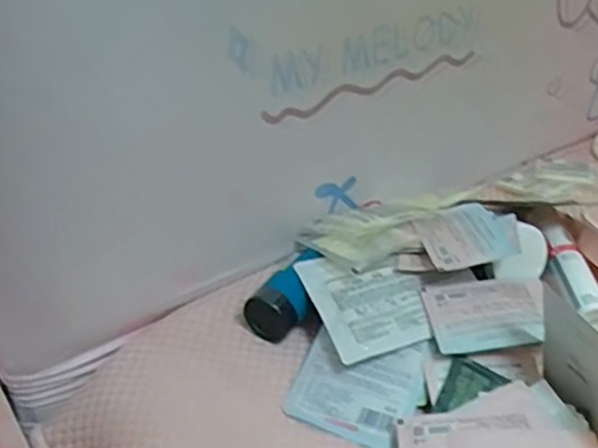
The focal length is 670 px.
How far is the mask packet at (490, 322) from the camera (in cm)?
61.8
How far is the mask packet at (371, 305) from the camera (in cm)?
62.1
